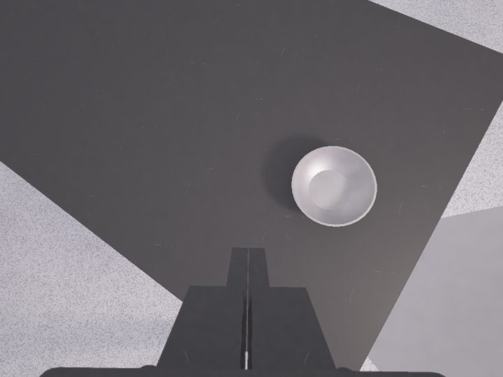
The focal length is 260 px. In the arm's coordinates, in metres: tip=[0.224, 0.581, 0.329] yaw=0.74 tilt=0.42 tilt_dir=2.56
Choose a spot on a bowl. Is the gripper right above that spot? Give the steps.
Bowl: at (334, 186)
Where the gripper would land: (269, 254)
Gap right in the picture ≈ 0.108 m
Gap up in the picture ≈ 0.113 m
Picture right, in the arm's axes = (cos(yaw), sin(yaw)) = (cos(0.74), sin(0.74)) = (0.738, 0.674)
Picture up, in the arm's axes = (-sin(yaw), cos(yaw)) = (-0.674, 0.738)
Move = gap right × picture right + gap up × picture up = 0.108 × (0.738, 0.674) + 0.113 × (-0.674, 0.738) = (0.004, 0.156) m
Goal = tip + move = (0.224, 0.581) + (0.004, 0.156) = (0.228, 0.737) m
Distance to move = √(0.004² + 0.156²) = 0.156 m
Lined up (within 0.02 m)? 0.156 ≥ 0.02, so no
